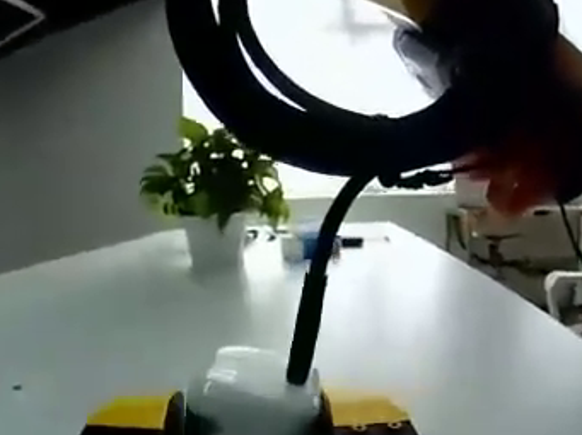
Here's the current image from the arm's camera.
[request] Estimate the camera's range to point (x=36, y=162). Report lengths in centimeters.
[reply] 217.0 centimeters
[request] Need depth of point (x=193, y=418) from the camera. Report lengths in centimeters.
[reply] 8.8 centimeters
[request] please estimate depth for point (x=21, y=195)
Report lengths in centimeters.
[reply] 216.7 centimeters
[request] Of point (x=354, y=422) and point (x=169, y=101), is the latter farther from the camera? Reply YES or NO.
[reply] YES
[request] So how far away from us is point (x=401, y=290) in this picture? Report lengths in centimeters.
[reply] 59.0 centimeters
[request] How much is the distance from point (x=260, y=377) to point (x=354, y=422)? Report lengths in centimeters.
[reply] 3.0 centimeters
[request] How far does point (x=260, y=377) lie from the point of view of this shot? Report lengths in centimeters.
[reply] 9.5 centimeters
